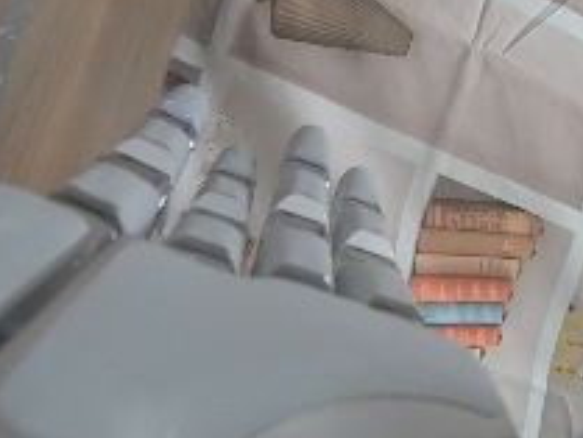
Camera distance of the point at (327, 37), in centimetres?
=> Roughly 51.0 centimetres.
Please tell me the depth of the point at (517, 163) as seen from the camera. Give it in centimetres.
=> I'd say 52.6 centimetres.
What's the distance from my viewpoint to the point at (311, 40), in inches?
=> About 20.1 inches from the camera.
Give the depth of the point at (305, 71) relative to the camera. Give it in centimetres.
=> Depth: 51.5 centimetres.
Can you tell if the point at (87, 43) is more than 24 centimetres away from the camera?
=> Yes
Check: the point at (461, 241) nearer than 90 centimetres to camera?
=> Yes
